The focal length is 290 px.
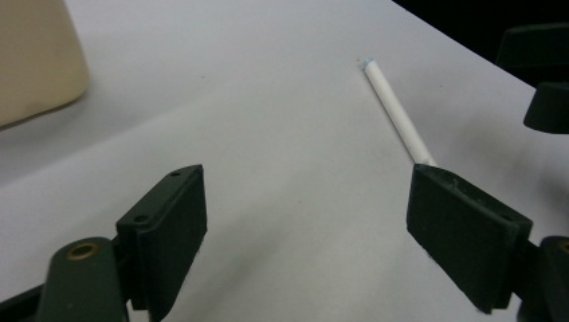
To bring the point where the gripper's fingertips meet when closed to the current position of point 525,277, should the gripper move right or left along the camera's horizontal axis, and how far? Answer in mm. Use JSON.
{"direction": "right", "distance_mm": 45}

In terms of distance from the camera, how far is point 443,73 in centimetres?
30.6

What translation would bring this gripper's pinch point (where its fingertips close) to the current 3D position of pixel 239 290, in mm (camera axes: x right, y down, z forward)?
(-32, 56, 29)

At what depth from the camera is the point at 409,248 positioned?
0.177 metres

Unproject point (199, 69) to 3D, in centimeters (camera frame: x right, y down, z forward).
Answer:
(-6.6, -7.1, 22.5)

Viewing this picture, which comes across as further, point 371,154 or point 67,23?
point 371,154

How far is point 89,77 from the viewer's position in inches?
7.09

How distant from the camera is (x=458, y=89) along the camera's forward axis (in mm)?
295

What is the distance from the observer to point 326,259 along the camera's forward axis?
161 mm

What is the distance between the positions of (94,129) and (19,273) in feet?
0.272

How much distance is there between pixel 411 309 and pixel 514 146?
0.648 ft

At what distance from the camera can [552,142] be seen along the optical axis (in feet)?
0.911

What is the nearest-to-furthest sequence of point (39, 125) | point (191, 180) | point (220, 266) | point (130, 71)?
point (191, 180) < point (220, 266) < point (39, 125) < point (130, 71)

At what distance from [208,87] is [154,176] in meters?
0.082

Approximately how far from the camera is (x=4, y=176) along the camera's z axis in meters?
0.147

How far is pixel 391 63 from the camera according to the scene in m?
0.293

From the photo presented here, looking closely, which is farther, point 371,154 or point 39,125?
point 371,154

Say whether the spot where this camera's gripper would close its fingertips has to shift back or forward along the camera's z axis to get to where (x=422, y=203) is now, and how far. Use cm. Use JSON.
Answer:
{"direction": "back", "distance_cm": 2.4}

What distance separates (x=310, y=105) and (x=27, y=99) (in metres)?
0.175

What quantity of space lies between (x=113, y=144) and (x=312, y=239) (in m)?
0.129

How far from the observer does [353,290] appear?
15.5 cm

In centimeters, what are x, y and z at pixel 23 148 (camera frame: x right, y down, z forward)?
(-14.2, -0.7, 15.7)

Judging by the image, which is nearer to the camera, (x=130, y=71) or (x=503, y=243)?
(x=503, y=243)

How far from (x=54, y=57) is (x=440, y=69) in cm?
33.1

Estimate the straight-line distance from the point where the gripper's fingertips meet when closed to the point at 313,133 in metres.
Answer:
0.105

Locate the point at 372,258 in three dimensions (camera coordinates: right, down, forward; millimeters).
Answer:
(51, 56, 168)

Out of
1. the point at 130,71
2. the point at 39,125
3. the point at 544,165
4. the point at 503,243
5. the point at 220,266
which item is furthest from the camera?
the point at 544,165
